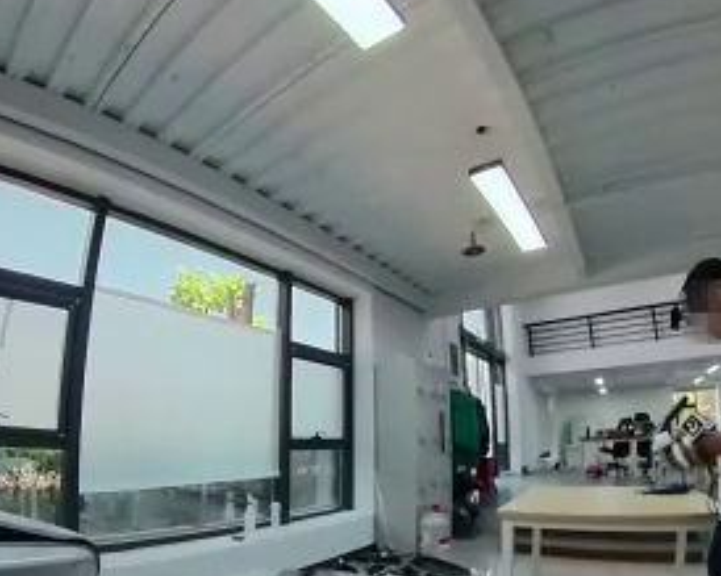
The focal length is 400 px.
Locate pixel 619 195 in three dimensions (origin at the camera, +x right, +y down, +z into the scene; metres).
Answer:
(1.923, -0.750, 2.783)

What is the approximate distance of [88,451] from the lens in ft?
5.75

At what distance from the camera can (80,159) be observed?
74.19 inches

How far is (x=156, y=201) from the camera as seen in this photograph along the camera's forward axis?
7.581ft

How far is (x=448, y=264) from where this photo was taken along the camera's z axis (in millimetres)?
4071

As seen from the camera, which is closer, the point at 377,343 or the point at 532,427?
the point at 377,343

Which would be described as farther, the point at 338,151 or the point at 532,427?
the point at 532,427

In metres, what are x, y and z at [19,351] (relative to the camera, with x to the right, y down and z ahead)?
(-1.762, 0.244, 1.611)

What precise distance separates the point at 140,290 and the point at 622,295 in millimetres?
5164

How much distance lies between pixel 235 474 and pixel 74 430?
1.23 metres

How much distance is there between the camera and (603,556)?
2572mm

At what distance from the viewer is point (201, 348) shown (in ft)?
8.50

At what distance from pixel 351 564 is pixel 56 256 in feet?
9.65

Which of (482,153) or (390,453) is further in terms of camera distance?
(390,453)

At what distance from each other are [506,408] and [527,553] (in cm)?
218.0

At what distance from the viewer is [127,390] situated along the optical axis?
2.06 meters

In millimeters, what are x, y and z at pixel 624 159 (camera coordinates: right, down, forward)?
(1756, -921, 2468)

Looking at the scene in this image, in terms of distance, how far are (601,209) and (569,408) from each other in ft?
9.86

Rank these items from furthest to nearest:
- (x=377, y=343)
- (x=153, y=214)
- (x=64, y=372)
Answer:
(x=377, y=343) → (x=153, y=214) → (x=64, y=372)

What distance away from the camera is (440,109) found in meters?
2.19

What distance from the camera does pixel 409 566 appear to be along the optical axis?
92.97 inches

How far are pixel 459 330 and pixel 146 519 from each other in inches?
172.48

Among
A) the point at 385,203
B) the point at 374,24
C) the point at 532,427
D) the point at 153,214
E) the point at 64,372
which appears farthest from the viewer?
the point at 532,427
